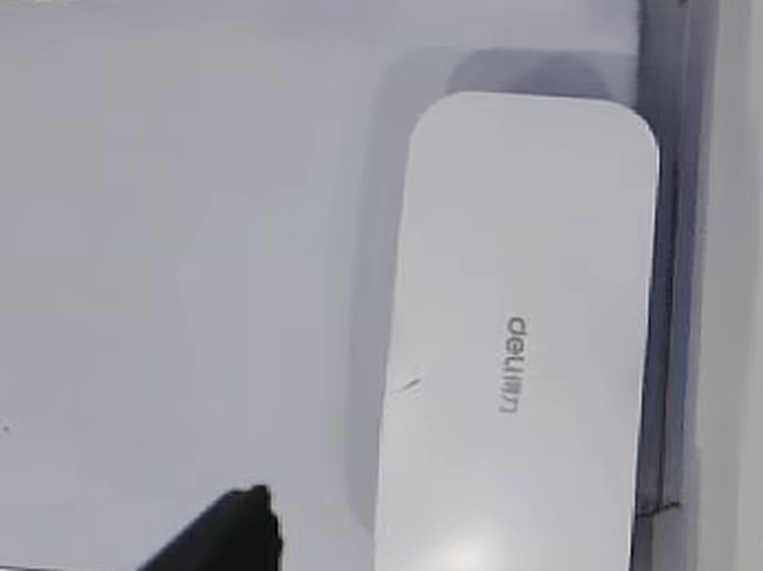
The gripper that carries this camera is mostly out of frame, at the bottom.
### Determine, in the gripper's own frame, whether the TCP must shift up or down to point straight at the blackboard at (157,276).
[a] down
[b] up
a

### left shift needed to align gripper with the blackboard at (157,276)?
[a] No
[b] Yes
b

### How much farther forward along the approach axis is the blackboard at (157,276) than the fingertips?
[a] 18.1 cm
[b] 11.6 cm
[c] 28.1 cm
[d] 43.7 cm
a

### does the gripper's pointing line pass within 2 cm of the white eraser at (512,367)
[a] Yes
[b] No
b

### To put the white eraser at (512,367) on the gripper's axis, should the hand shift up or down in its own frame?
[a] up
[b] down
b

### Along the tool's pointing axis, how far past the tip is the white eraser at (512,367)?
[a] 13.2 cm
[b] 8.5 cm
a

